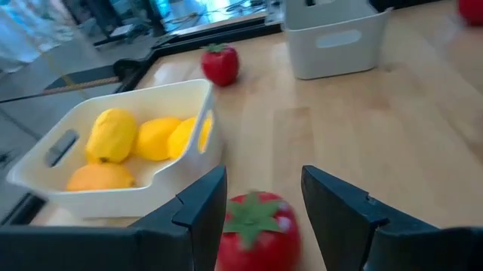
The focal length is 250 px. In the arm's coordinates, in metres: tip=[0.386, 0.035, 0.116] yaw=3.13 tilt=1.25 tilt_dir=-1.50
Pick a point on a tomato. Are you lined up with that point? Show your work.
Tomato: at (256, 231)
Where the gripper would land if lowered vertically: (285, 248)
Gap right in the picture ~ -0.015 m
Gap up in the picture ~ 0.009 m
Picture right, in the arm's axes = (cos(yaw), sin(yaw)) = (cos(3.13), sin(3.13)) = (-1.000, 0.012)
Picture up, in the arm's axes = (-sin(yaw), cos(yaw)) = (-0.012, -1.000)
Move = gap right * picture right + gap up * picture up = -0.015 * (-1.000, 0.012) + 0.009 * (-0.012, -1.000) = (0.015, -0.009) m
Target = tip + move = (0.386, 0.035) + (0.015, -0.009) = (0.401, 0.026) m
Distance to move = sqrt(0.015**2 + (-0.009)**2) = 0.017 m
Lined up (within 0.02 m)? 0.017 < 0.02, so yes
